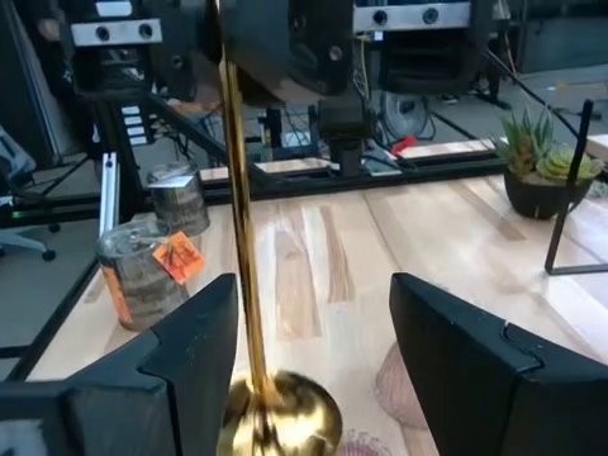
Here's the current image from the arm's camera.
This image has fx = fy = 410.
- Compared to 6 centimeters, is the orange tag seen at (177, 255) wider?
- no
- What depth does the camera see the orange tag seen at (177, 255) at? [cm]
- 40.4 centimeters
